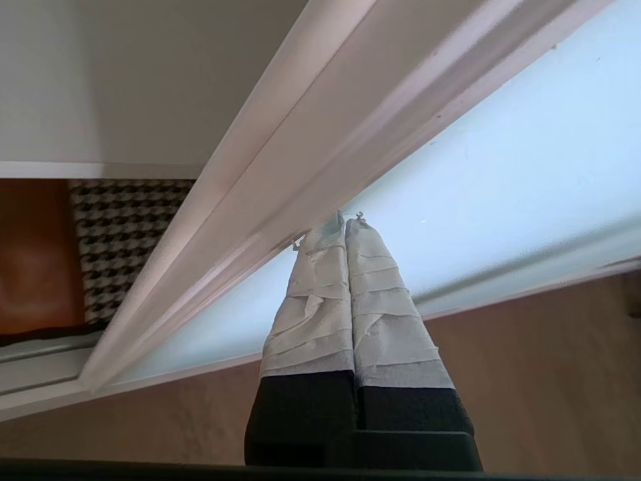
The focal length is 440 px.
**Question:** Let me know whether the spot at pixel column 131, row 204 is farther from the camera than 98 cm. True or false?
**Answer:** False

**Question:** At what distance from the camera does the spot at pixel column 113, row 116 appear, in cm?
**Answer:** 26.3 cm

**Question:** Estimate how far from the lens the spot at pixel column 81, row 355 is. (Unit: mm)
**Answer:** 602 mm

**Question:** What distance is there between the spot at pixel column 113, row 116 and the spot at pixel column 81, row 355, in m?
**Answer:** 0.469 m

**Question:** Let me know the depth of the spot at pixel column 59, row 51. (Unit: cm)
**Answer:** 26.1 cm

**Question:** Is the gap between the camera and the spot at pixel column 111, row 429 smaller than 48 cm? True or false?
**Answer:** False

